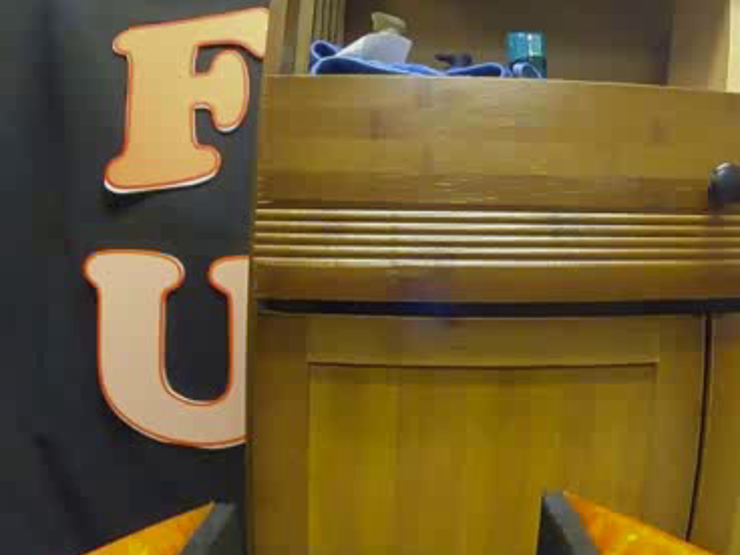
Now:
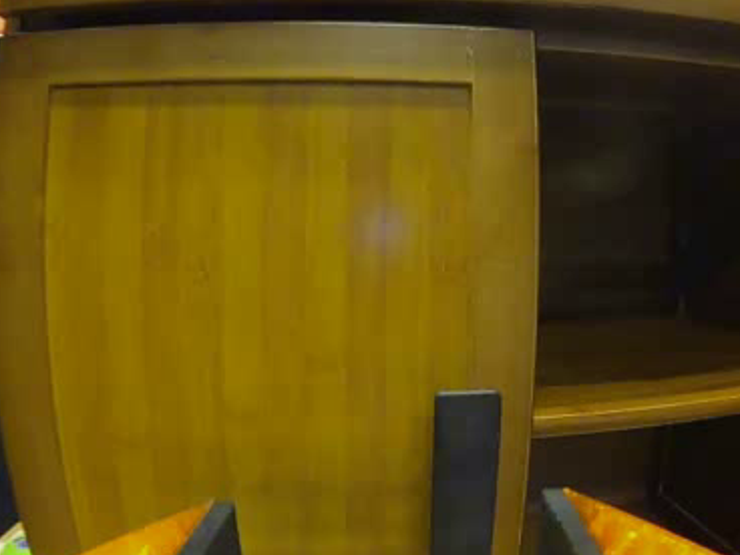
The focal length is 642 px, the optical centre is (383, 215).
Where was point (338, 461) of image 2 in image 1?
out of view
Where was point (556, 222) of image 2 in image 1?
hidden
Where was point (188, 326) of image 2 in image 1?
[427, 547]
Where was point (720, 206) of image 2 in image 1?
out of view
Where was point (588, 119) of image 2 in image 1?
hidden
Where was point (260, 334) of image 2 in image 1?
[484, 551]
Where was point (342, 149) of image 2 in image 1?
[558, 418]
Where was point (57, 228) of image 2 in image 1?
[319, 477]
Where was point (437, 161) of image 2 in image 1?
[628, 424]
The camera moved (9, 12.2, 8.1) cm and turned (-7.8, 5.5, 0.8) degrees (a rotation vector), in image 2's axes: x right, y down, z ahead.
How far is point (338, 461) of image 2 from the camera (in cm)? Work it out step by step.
Match in image 1: out of view, so can't triangulate
Depth ~ 30.7 cm
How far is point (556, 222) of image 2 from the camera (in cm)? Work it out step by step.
Match in image 1: hidden, so can't triangulate
Depth ~ 64.1 cm
